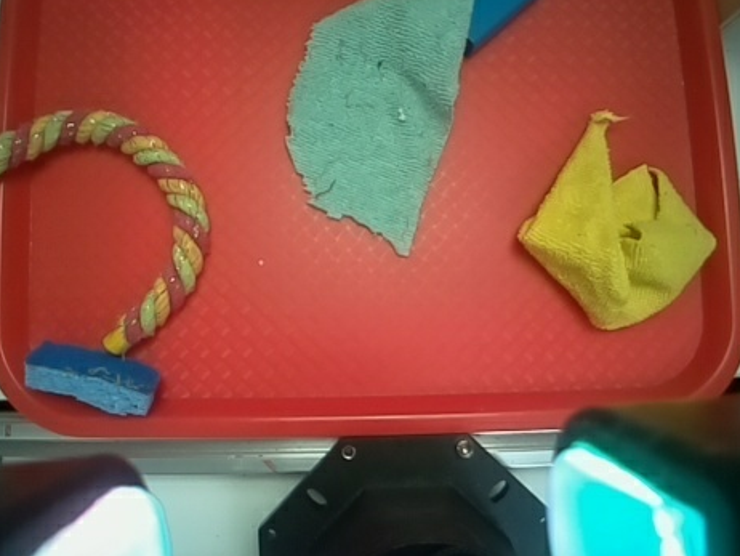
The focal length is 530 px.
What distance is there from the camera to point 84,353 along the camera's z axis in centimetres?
26.3

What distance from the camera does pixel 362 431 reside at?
0.857 ft

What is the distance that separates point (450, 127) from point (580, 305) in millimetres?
118

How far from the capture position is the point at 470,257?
0.285 m

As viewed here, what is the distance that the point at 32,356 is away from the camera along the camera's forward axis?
0.258 m

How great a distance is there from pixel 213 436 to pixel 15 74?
22.4 cm

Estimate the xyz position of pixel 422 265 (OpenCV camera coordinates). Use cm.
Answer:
(2.8, -0.7, 28.4)

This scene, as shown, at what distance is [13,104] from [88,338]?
13.3cm

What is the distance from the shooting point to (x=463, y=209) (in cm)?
28.7

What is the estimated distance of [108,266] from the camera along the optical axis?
0.280 metres

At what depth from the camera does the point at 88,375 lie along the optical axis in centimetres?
25.2

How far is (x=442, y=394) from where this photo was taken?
0.276 meters

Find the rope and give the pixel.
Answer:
(185, 221)

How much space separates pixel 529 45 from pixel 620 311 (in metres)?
0.156

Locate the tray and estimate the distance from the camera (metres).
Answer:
[281, 311], 0.279 metres

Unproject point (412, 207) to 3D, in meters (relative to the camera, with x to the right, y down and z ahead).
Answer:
(0.023, -0.038, 0.285)
